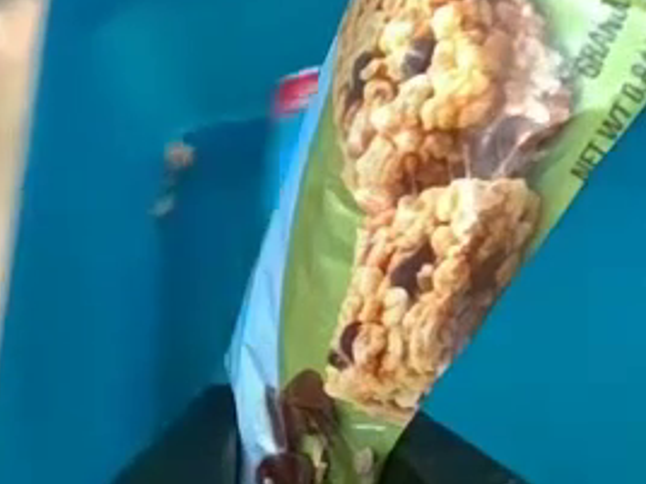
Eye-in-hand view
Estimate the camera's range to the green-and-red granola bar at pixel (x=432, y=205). Roughly 0.080 m.
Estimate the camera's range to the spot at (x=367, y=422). Roughly 0.083 m.
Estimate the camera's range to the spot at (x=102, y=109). Roughly 0.198 m.
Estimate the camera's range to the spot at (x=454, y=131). Roughly 0.079 m.
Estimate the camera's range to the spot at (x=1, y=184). Roughly 0.240 m.
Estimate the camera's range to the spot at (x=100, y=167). Roughly 0.190 m.
